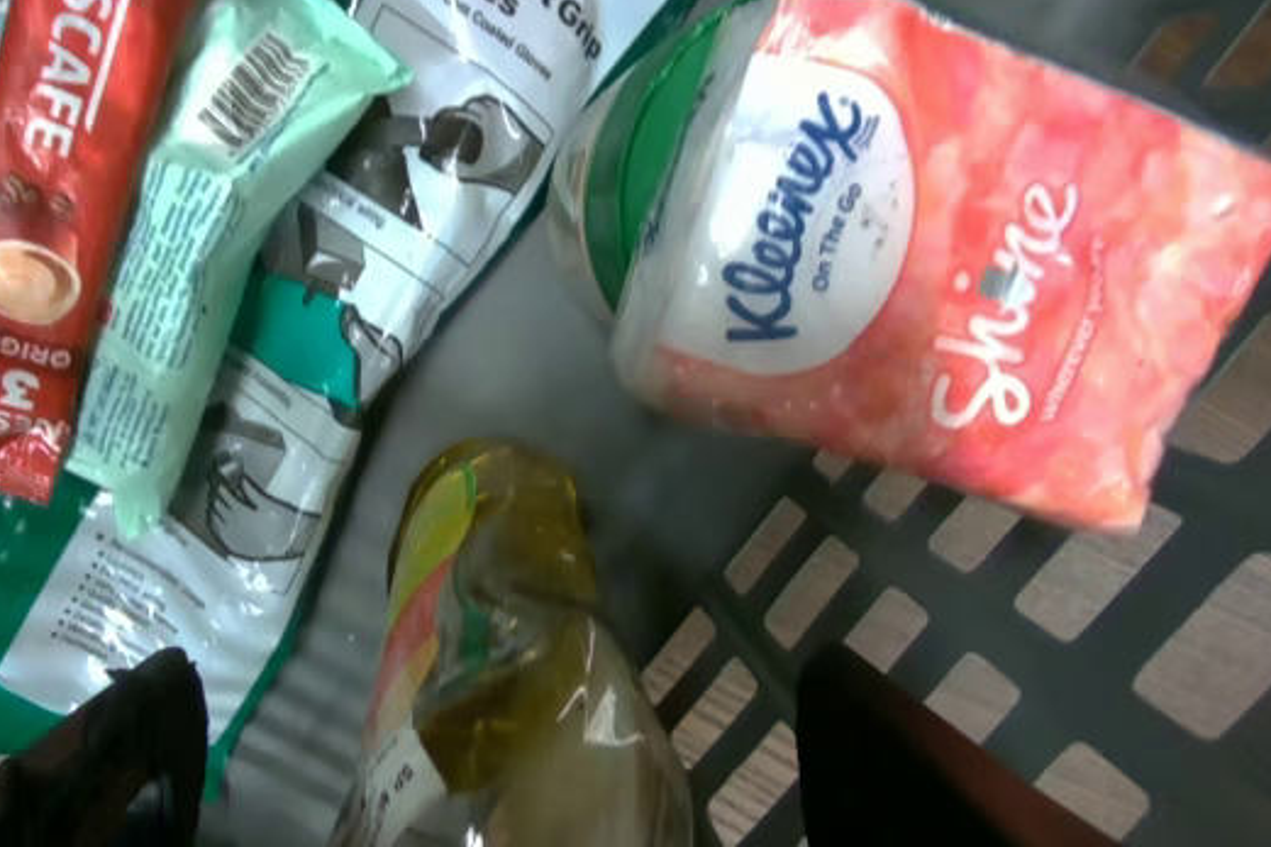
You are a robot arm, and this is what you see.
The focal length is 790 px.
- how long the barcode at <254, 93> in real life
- 2.3 centimeters
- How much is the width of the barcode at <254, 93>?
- 1.2 centimeters
